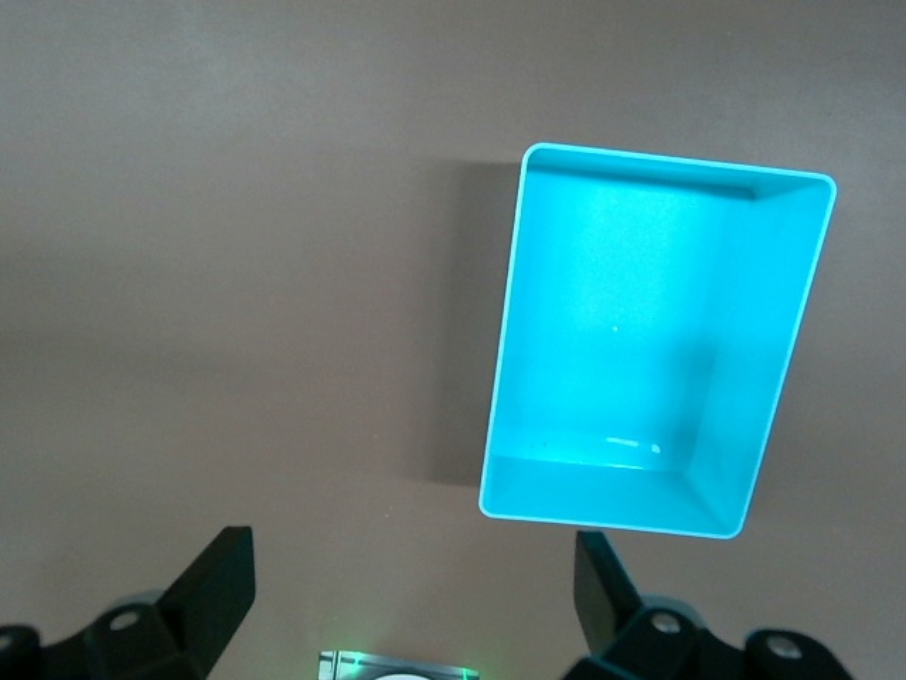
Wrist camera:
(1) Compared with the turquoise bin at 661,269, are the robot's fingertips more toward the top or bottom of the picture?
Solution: bottom
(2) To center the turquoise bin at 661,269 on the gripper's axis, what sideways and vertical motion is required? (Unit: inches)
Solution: 8.4 inches to the right; 3.4 inches up
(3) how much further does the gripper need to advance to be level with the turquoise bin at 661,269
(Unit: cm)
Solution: 37.8 centimetres
